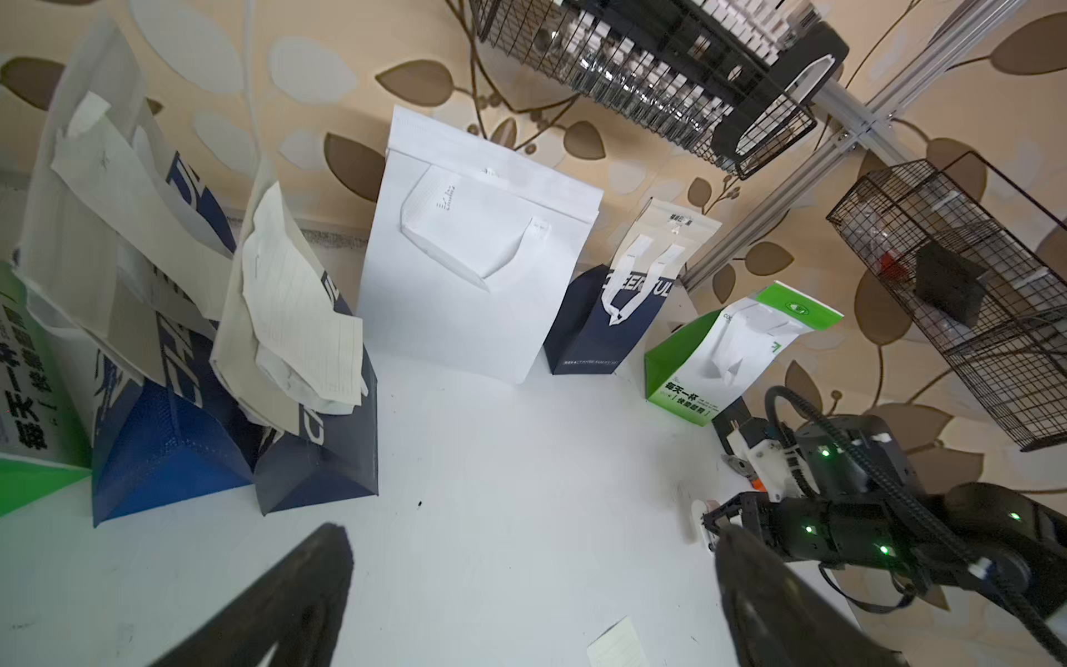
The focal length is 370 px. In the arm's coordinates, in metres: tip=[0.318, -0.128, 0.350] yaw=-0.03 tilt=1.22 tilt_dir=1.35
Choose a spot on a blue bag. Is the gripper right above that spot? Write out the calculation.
Blue bag: pixel (167, 439)
Where the gripper would land: (356, 634)
Offset right in the picture ≈ -0.167 m
Offset up in the picture ≈ 0.096 m
Picture right, in the arm's axes = (cos(yaw), sin(yaw)) = (cos(-0.03), sin(-0.03)) = (1.000, -0.030)
Picture up, in the arm's axes = (-sin(yaw), cos(yaw)) = (0.030, 1.000)
Move = offset right × picture right + offset up × picture up = -0.167 × (1.000, -0.030) + 0.096 × (0.030, 1.000) = (-0.164, 0.101) m
Goal = tip + move = (0.318, -0.128) + (-0.164, 0.101) = (0.154, -0.027) m
Length of the move = √((-0.164)² + 0.101²) = 0.193 m
Lined up (within 0.02 m)? 0.193 ≥ 0.02, so no
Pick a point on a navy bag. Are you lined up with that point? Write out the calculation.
Navy bag: pixel (323, 468)
Where the gripper would land: (356, 634)
Offset right in the picture ≈ -0.064 m
Offset up in the picture ≈ 0.097 m
Picture right, in the arm's axes = (cos(yaw), sin(yaw)) = (cos(-0.03), sin(-0.03)) = (1.000, -0.030)
Picture up, in the arm's axes = (-sin(yaw), cos(yaw)) = (0.030, 1.000)
Move = offset right × picture right + offset up × picture up = -0.064 × (1.000, -0.030) + 0.097 × (0.030, 1.000) = (-0.061, 0.099) m
Goal = tip + move = (0.318, -0.128) + (-0.061, 0.099) = (0.257, -0.029) m
Length of the move = √((-0.061)² + 0.099²) = 0.116 m
Lined up (within 0.02 m)? 0.116 ≥ 0.02, so no
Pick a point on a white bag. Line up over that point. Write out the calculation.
White bag: pixel (456, 225)
Where the gripper would land: (356, 634)
Offset right in the picture ≈ -0.014 m (as if seen from straight overhead; perspective puts the point's pixel right of the landing spot)
Offset up in the picture ≈ 0.317 m
Picture right, in the arm's axes = (cos(yaw), sin(yaw)) = (cos(-0.03), sin(-0.03)) = (1.000, -0.030)
Picture up, in the arm's axes = (-sin(yaw), cos(yaw)) = (0.030, 1.000)
Move = offset right × picture right + offset up × picture up = -0.014 × (1.000, -0.030) + 0.317 × (0.030, 1.000) = (-0.004, 0.317) m
Goal = tip + move = (0.318, -0.128) + (-0.004, 0.317) = (0.314, 0.189) m
Length of the move = √((-0.004)² + 0.317²) = 0.317 m
Lined up already (within 0.02 m)? 0.317 ≥ 0.02, so no
